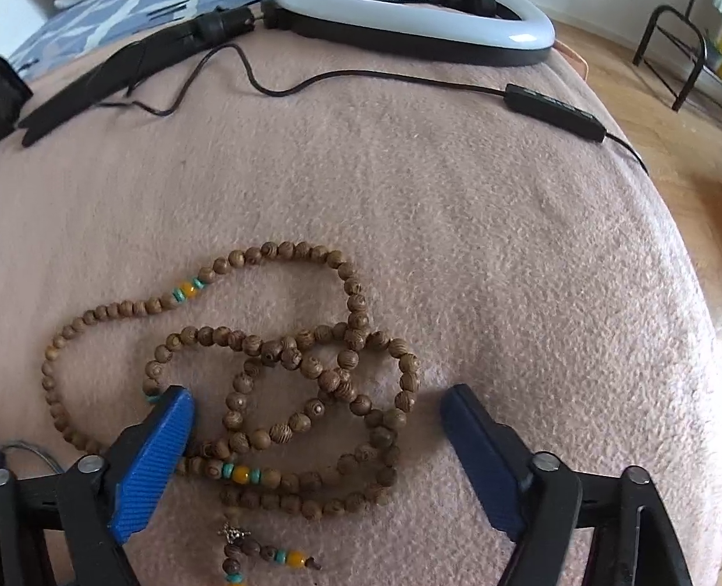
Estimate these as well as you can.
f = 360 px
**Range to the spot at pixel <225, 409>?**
Depth: 0.107 metres.

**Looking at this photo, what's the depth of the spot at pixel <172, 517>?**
0.090 metres from the camera.

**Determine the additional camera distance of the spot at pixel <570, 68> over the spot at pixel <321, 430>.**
0.122 metres.

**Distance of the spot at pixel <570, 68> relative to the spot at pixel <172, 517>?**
Just about 0.389 metres.

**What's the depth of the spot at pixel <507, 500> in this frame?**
0.066 metres or so.

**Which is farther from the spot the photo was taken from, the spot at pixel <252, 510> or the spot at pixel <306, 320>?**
It's the spot at pixel <306, 320>.

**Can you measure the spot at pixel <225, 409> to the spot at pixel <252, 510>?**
I get 0.035 metres.

